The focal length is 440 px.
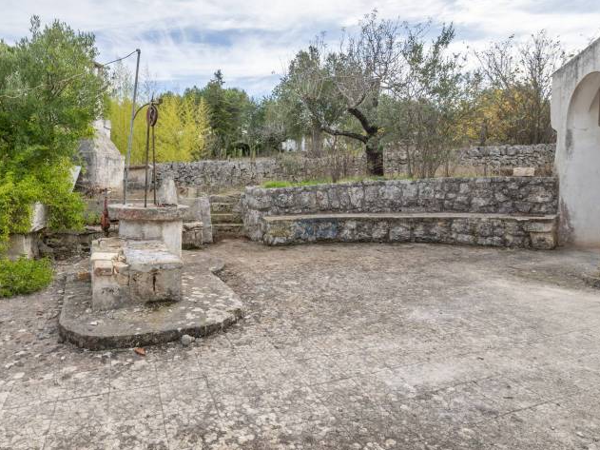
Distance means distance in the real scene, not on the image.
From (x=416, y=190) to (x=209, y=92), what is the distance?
25.2 meters

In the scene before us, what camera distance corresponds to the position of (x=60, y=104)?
5965 millimetres

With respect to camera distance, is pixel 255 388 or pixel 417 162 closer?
pixel 255 388

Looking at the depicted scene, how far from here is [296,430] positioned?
2.22m

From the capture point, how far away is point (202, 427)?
2.22m

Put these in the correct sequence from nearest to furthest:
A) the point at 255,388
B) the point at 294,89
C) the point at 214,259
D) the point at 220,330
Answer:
the point at 255,388
the point at 220,330
the point at 214,259
the point at 294,89

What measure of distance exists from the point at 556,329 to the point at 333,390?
2188mm

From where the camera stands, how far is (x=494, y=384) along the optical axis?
2682 millimetres

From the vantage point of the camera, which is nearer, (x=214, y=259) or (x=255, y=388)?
(x=255, y=388)

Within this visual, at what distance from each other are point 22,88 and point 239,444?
542 centimetres

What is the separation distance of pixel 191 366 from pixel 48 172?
450 centimetres

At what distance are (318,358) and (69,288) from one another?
272 centimetres

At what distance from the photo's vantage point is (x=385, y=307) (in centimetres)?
430

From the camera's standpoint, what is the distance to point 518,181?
7.99m

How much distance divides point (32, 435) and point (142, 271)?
1733mm

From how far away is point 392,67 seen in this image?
11271 mm

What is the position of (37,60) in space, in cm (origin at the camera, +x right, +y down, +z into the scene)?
(-342, -215, 580)

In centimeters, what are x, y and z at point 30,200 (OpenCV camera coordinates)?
(-342, -31, 565)

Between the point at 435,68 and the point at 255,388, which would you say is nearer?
the point at 255,388

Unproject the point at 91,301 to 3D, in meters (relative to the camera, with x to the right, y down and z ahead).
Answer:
(-1.84, 0.67, 3.93)

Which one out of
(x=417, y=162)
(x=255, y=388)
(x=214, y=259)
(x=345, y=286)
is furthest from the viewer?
(x=417, y=162)

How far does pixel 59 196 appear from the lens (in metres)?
6.31

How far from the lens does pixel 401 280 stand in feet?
17.8
